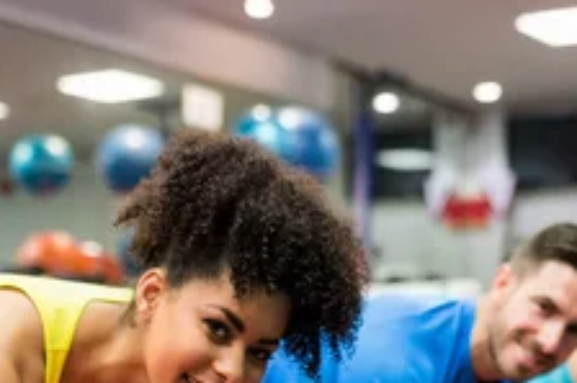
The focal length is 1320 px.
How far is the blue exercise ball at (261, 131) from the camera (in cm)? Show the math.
Endpoints: (268, 105), (268, 150)
Physical span: about 25.2 cm
Span in pixels = 150 - 105 = 45 px
Distance = focal length * physical span / span in pixels = 1320 * 25.2 / 45 = 739.2 cm
